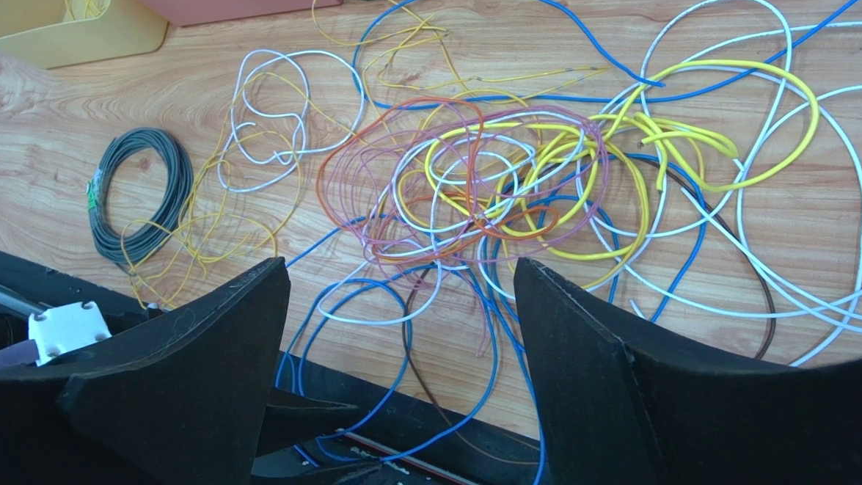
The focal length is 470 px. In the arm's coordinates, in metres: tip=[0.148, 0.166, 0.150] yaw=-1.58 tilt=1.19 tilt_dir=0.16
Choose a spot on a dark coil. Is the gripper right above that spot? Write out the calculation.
Dark coil: at (137, 194)
Spot straight below the gripper: (496, 307)
Offset right in the image ≈ -0.320 m
Offset up in the image ≈ 0.111 m
Image right, in the arm's axes = (cos(yaw), sin(yaw)) = (cos(-1.58), sin(-1.58)) = (-0.009, -1.000)
Image up, in the arm's axes = (-sin(yaw), cos(yaw)) = (1.000, -0.009)
Move = offset right · image right + offset up · image up = -0.320 · (-0.009, -1.000) + 0.111 · (1.000, -0.009) = (0.114, 0.319) m
Target = tip + move = (0.148, 0.166) + (0.114, 0.319) = (0.262, 0.485) m
Distance to move = √(0.114² + 0.319²) = 0.339 m
Lined up (within 0.02 m)? 0.339 ≥ 0.02, so no
